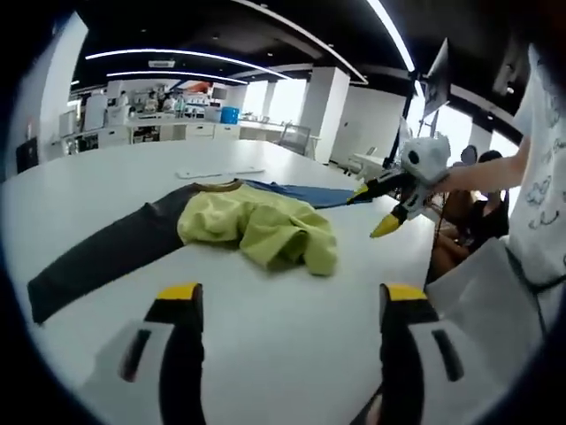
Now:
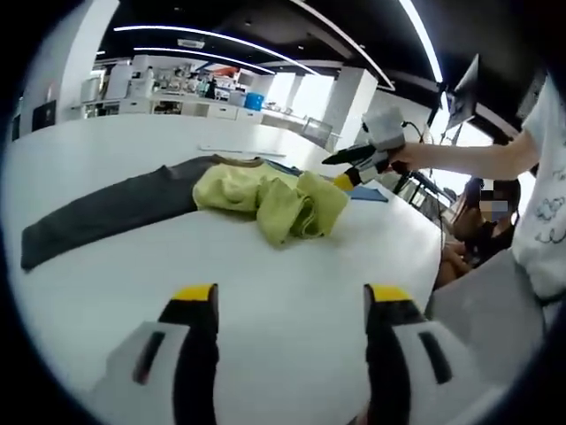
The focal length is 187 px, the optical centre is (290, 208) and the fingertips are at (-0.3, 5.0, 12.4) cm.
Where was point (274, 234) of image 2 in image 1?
[262, 261]
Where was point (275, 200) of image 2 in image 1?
[259, 226]
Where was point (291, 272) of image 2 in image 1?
[283, 295]
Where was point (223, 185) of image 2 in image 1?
[204, 219]
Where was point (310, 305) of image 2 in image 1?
[306, 324]
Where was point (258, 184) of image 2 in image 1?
[237, 214]
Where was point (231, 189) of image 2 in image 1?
[213, 220]
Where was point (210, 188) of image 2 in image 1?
[192, 222]
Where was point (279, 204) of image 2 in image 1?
[263, 229]
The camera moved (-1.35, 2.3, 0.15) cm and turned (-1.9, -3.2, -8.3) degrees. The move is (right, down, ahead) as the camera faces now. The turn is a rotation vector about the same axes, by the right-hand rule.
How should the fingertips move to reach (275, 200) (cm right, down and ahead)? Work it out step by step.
Same point in image 1: (259, 226)
Lens distortion: small
Corrected for the turn = (259, 226) rotated by (1.9, 3.2, 8.3) degrees = (268, 216)
Parallax in y = 216 - 200 = 16 px
Pixels from centre = 216 - 208 = 8 px
Depth = (focal length × move down - pixels from centre × move ahead) / parallax = (187 × 2.3 - 8 × 0.15) / 16 = (430.1 - 1.2) / 16 = 428.9 / 16 = 26.8 cm
Right of the camera = (x - centre x) × depth / focal length = (275 - 290) × 26.8 / 187 = -2.1 cm
Down from the camera = (y - centre y) × depth / focal length = (200 - 208) × 26.8 / 187 = -1.1 cm
Offset = (right, down, depth) - fingertips = (-2.1, -1.1, 26.8) - (-0.3, 5.0, 12.4) = (-1.8, -6.1, 14.4) cm
Is that point where the fingertips would close? no
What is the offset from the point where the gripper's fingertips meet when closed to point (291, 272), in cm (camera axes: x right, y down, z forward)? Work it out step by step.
Same point in image 1: (283, 295)
Lens distortion: too large to triangulate
Depth ≈ 21.5 cm
Right of the camera ≈ 0.2 cm
Down from the camera ≈ 7.6 cm
Offset = (right, down, depth) - fingertips = (0.2, 7.6, 21.5) - (-0.3, 5.0, 12.4) = (0.5, 2.6, 9.1) cm
Is that point where the fingertips would close? no
